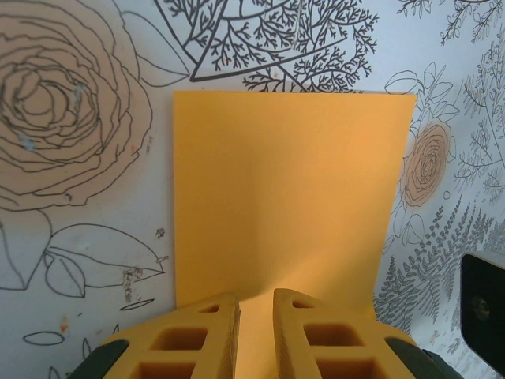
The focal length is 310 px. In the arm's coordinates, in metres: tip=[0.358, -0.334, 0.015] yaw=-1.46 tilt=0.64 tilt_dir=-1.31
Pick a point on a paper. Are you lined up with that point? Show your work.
Paper: at (279, 173)
Where the gripper would land if lowered vertically: (249, 299)
Offset right in the image ~ 0.011 m
Offset up in the image ~ 0.039 m
Image right, in the arm's axes = (cos(yaw), sin(yaw)) = (cos(-1.46), sin(-1.46)) = (0.111, -0.994)
Image up, in the arm's axes = (-sin(yaw), cos(yaw)) = (0.994, 0.111)
Move = offset right * image right + offset up * image up = 0.011 * (0.111, -0.994) + 0.039 * (0.994, 0.111) = (0.040, -0.007) m
Target = tip + move = (0.358, -0.334) + (0.040, -0.007) = (0.398, -0.341) m
Length of the move = sqrt(0.040**2 + (-0.007)**2) = 0.041 m
Lined up (within 0.02 m)? 0.041 >= 0.02, so no
